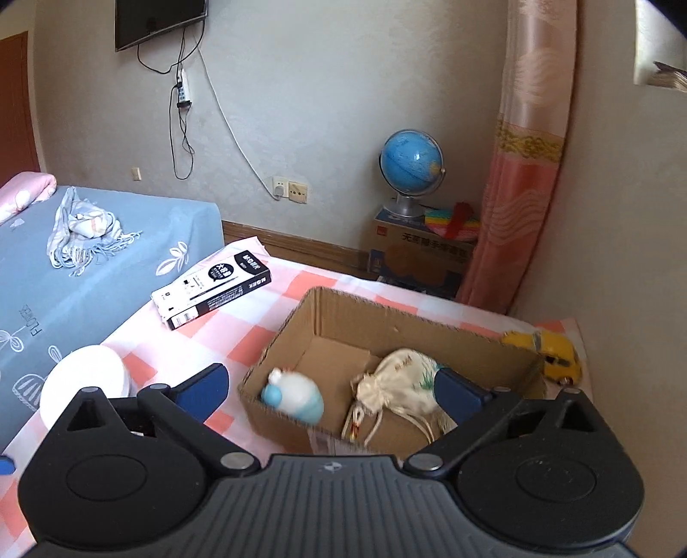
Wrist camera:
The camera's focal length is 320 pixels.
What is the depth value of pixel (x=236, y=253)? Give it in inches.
17.3 in
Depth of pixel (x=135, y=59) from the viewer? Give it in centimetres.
110.6 cm
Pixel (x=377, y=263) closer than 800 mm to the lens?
no
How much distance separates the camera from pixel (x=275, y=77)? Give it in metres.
1.017 m
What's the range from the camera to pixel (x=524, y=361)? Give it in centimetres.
24.8 cm
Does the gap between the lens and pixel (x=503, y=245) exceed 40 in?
no
